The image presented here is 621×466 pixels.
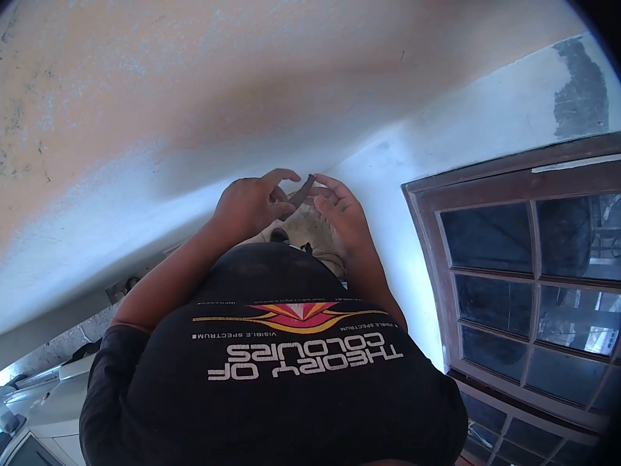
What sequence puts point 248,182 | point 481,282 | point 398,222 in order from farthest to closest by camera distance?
point 398,222 > point 481,282 > point 248,182

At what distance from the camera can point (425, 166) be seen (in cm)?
65.5

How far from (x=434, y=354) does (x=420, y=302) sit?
0.332 meters

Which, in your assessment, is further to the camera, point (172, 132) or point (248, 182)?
point (248, 182)

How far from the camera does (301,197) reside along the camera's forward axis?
0.375 metres

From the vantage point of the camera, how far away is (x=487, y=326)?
0.627 m

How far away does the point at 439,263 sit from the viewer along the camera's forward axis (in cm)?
76.9

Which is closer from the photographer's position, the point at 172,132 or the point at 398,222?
the point at 172,132

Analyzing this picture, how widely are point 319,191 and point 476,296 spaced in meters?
0.687

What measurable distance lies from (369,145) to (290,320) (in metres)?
0.737

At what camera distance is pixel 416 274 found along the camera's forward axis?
87.9cm

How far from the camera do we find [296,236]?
4.567 feet

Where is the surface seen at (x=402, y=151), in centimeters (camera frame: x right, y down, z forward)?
(29.8, -26.0, 69.6)

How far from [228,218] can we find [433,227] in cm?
68.7

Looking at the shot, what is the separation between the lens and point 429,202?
0.717m

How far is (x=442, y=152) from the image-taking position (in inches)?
22.64

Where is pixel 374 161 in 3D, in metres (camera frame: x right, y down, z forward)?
(0.242, -0.269, 0.850)

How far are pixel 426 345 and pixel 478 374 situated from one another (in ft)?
1.044

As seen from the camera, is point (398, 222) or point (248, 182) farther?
point (398, 222)

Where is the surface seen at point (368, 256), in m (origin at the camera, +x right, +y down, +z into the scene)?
(0.089, 0.035, 0.356)

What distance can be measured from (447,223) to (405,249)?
233 millimetres

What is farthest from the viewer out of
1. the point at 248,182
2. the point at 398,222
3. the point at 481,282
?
the point at 398,222

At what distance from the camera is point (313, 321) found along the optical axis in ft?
0.739
